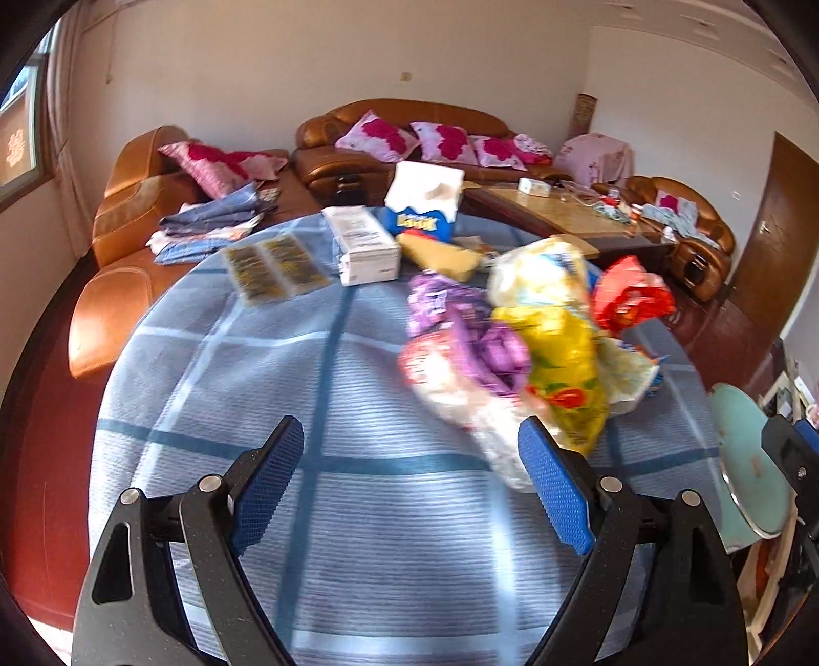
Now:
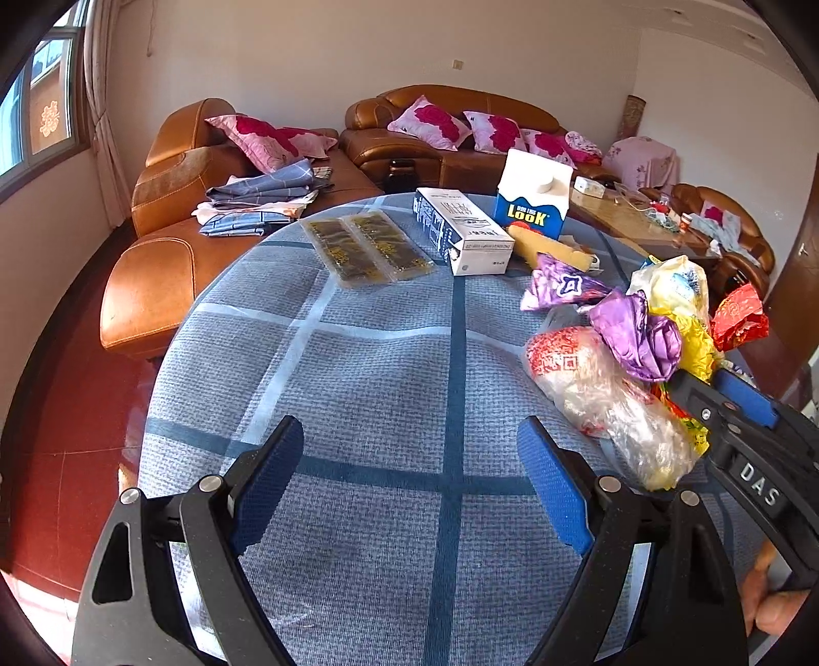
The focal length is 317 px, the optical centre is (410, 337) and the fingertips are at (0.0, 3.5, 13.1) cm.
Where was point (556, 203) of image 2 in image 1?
[442, 207]
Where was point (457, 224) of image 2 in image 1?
[348, 239]
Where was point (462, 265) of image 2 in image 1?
[351, 275]
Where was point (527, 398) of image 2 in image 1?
[386, 389]
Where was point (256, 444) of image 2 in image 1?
[168, 431]
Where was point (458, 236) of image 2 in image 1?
[346, 250]
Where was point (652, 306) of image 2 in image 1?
[515, 290]
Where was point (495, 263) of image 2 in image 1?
[382, 270]
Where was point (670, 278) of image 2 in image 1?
[536, 260]
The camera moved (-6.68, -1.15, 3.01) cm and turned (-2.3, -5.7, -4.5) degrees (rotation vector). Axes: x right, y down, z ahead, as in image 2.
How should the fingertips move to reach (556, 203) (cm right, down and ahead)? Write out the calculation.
In image 1: (442, 207)
Lens distortion: too large to triangulate
Depth by eye ≈ 26.5 cm
Right of the camera ≈ 14.2 cm
Down from the camera ≈ -13.0 cm
Offset = (right, down, depth) - fingertips = (14.2, -13.0, 26.5) - (0.0, 3.5, 13.1) = (14.2, -16.5, 13.4) cm
Is that point where the fingertips would close? no
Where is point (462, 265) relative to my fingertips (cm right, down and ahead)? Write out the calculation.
In image 1: (351, 275)
Lens distortion: small
With the camera's turn undone = (351, 275) rotated by (2.3, 5.7, 4.5) degrees = (388, 259)
Parallax in x = 388 - 462 = -74 px
Pixels from centre = 388 - 410 = -22 px
Depth = (focal length × move right - pixels from centre × move ahead) / parallax = (317 × (-6.68) - (-22) × 3.01) / (-74) = (-2117.56 - (-66.22)) / (-74) = -2051.34 / (-74) = 27.7 cm
Right of the camera ≈ 4.7 cm
Down from the camera ≈ -6.5 cm
Offset = (right, down, depth) - fingertips = (4.7, -6.5, 27.7) - (0.0, 3.5, 13.1) = (4.7, -10.0, 14.6) cm
Is that point where the fingertips would close? no
